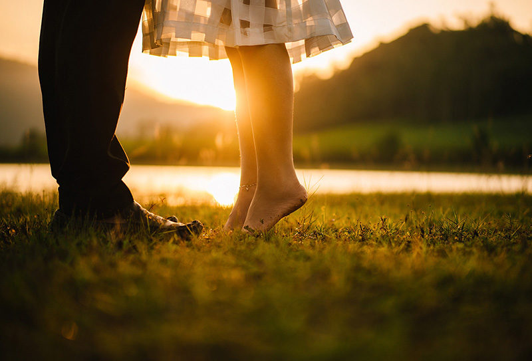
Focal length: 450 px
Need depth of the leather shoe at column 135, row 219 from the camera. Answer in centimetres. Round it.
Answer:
87 centimetres
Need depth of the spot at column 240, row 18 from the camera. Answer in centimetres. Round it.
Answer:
85 centimetres
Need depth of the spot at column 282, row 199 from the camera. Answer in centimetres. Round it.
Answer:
91 centimetres
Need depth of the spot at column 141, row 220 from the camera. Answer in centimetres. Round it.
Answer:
87 centimetres
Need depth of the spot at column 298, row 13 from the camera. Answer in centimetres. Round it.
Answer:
89 centimetres
